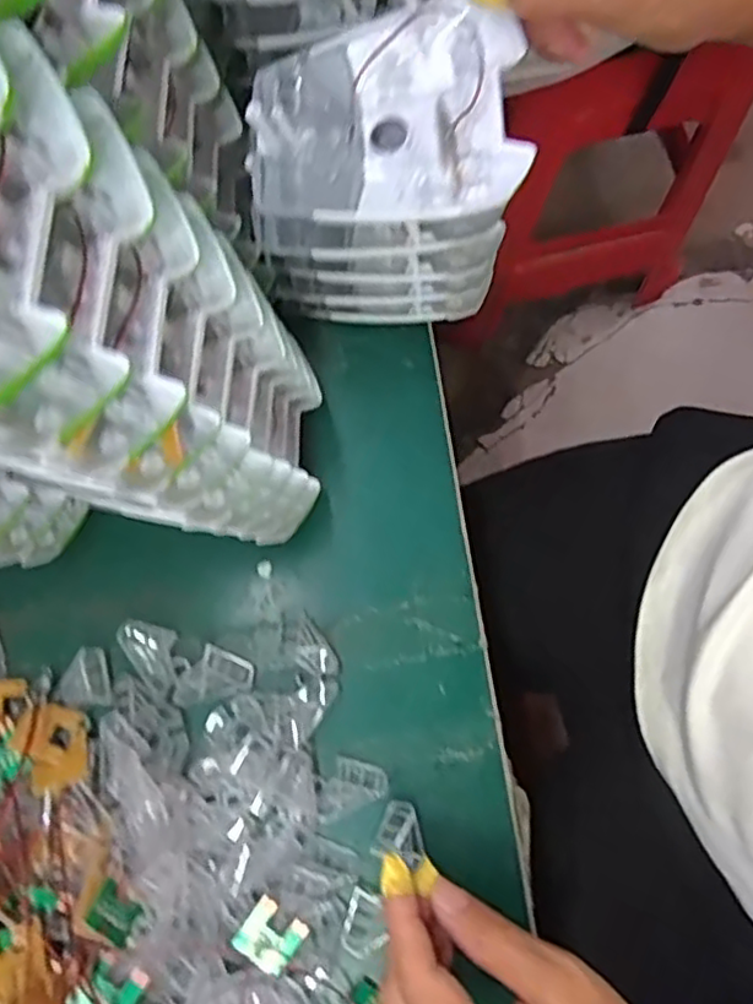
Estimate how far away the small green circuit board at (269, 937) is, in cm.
33.3
